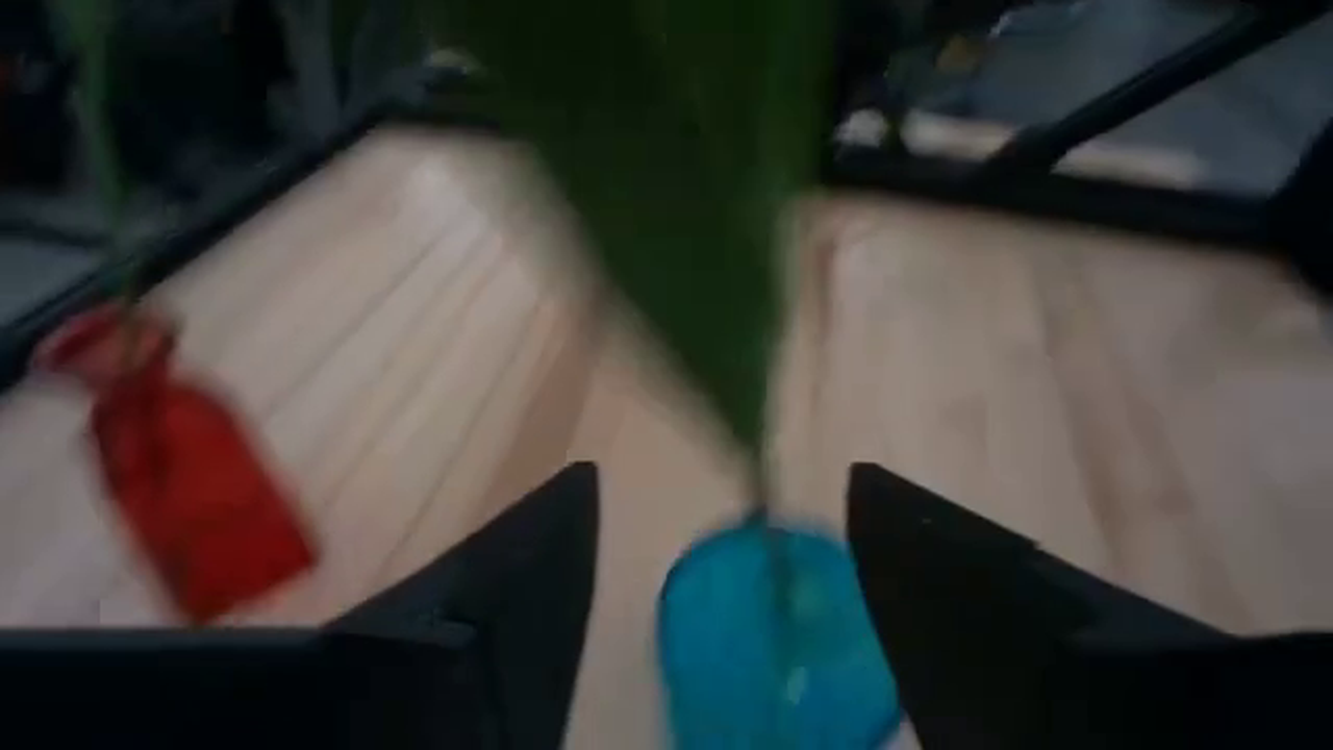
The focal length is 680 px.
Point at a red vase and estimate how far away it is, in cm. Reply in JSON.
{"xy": [200, 501], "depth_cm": 22.7}
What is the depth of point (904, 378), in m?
0.373
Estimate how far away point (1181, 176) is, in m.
0.557
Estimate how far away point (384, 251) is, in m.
0.434
